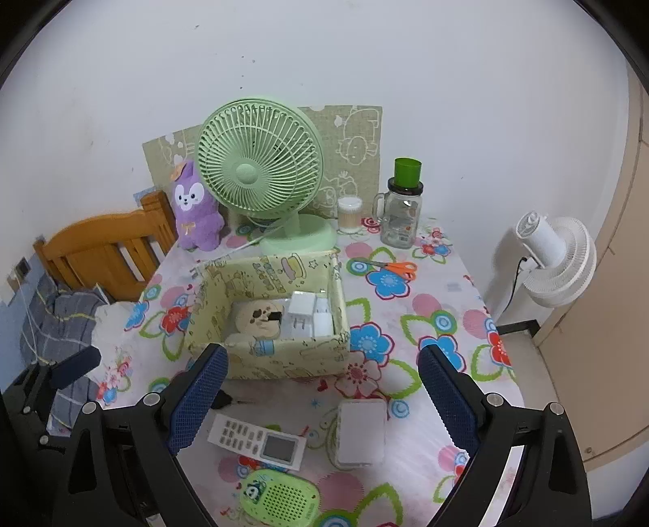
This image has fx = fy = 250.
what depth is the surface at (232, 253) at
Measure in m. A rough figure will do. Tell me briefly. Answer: Around 0.56 meters.
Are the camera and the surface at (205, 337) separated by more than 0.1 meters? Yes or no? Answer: yes
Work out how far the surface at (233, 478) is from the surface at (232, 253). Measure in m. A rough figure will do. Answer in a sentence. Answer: My estimate is 0.47 meters.
